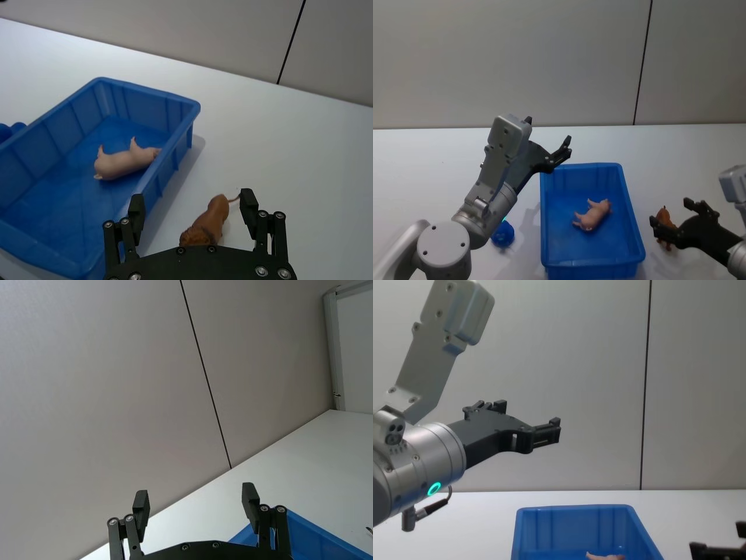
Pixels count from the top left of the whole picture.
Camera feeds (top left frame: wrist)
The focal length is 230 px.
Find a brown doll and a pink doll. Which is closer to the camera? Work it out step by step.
Brown doll: pixel (205, 222), depth ≈ 21.2 cm
Pink doll: pixel (123, 163), depth ≈ 29.3 cm
Comparison: 21.2 < 29.3
Answer: brown doll
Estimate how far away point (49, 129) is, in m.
0.298
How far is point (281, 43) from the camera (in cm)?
45.0
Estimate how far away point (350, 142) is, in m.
0.371
